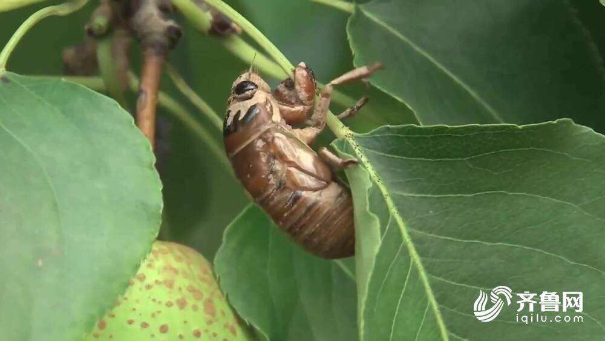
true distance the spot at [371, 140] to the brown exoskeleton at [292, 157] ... 16 millimetres.
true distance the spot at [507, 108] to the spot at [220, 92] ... 67 millimetres.
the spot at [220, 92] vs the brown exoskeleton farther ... The spot at [220, 92].
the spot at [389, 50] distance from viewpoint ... 180 millimetres.
